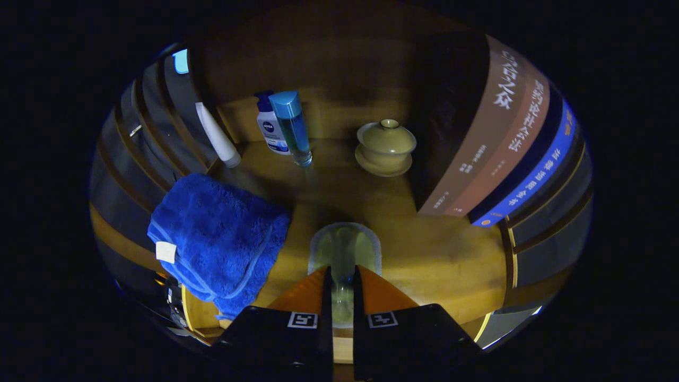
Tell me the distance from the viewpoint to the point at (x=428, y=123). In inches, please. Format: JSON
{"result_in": 7.3}
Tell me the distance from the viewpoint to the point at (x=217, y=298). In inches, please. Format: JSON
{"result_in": 4.8}
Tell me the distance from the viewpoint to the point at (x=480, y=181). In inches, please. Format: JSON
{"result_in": 5.4}
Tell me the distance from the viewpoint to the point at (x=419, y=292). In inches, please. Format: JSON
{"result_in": 6.1}
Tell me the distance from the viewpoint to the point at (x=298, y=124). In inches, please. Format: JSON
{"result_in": 8.0}
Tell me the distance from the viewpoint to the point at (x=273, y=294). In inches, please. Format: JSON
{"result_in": 6.3}
